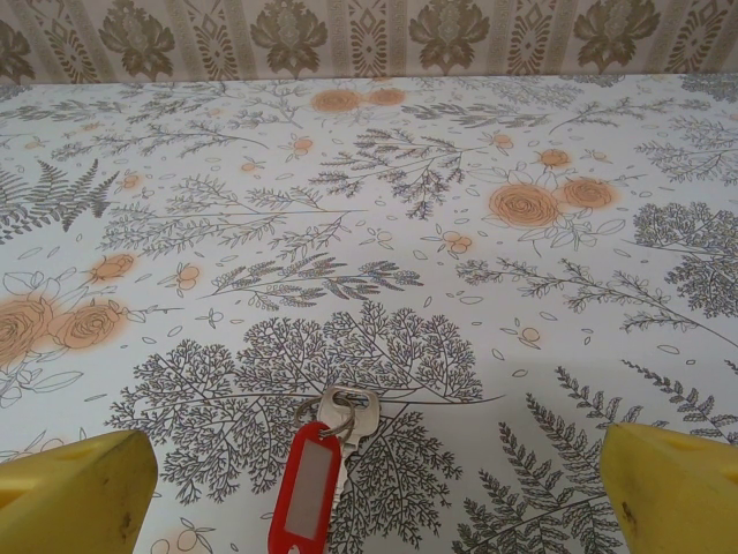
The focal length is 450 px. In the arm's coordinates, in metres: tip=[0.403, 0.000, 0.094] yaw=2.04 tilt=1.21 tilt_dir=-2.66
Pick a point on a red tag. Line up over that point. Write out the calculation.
Red tag: pixel (298, 531)
Where the gripper would land: (387, 547)
Gap right in the image ≈ -0.029 m
Gap up in the image ≈ 0.002 m
Image right, in the arm's axes = (cos(yaw), sin(yaw)) = (cos(2.04), sin(2.04)) = (-0.452, 0.892)
Image up, in the arm's axes = (-sin(yaw), cos(yaw)) = (-0.892, -0.452)
Move = gap right × image right + gap up × image up = -0.029 × (-0.452, 0.892) + 0.002 × (-0.892, -0.452) = (0.011, -0.027) m
Goal = tip + move = (0.403, 0.000) + (0.011, -0.027) = (0.414, -0.027) m
Length of the move = √(0.011² + (-0.027)²) = 0.029 m
Lined up before moving (within 0.02 m)? 0.029 ≥ 0.02, so no
